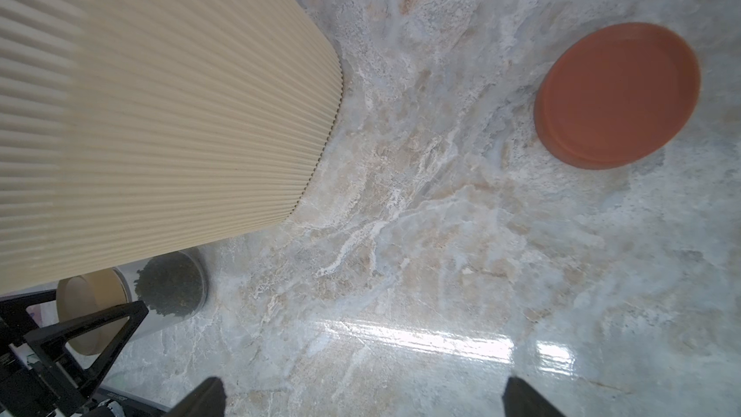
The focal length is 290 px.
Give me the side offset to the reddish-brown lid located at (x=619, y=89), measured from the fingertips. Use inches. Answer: That's 6.4 in right.
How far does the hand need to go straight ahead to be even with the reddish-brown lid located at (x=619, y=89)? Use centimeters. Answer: Roughly 14.6 cm.
